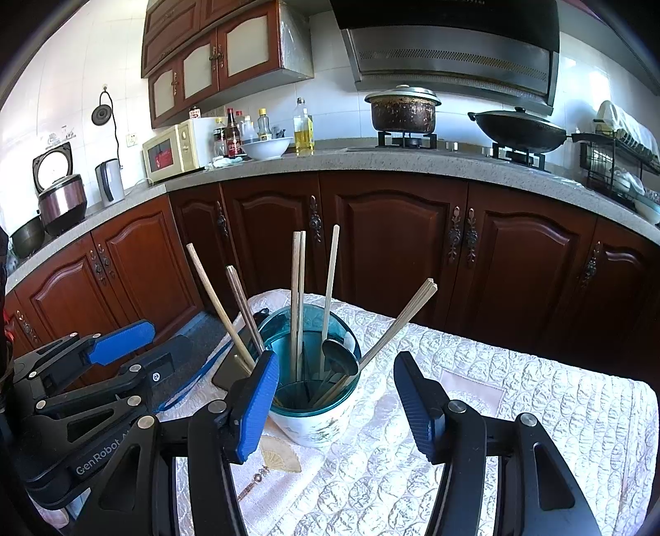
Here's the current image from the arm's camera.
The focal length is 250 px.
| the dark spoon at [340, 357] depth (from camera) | 20.6cm |
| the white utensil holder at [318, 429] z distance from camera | 22.7cm |
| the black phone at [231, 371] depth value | 36.9cm |
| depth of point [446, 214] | 57.1cm |
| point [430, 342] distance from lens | 34.0cm |
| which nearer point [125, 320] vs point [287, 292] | Point [287, 292] |
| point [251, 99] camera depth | 106.7cm |
